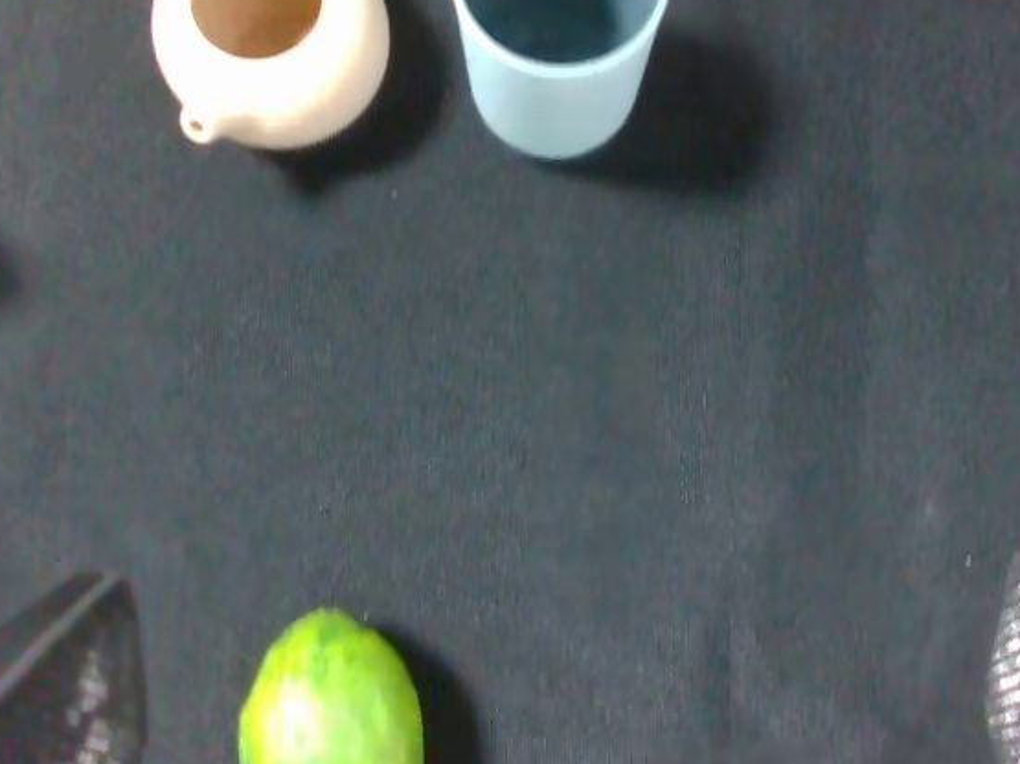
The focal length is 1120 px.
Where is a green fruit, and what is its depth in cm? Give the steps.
Location: (331, 707)
Endpoints: (245, 702), (419, 702)
Apparent size = 419 - 245 = 174 px
Actual size ≈ 5.9 cm
Distance from the camera = focal length · actual size / apparent size = 1120 · 5.9 / 174 = 38.0 cm
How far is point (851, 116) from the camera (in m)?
0.467
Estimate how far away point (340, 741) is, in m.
0.370
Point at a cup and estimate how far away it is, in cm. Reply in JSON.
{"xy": [559, 30], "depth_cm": 46.2}
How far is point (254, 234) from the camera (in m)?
0.456
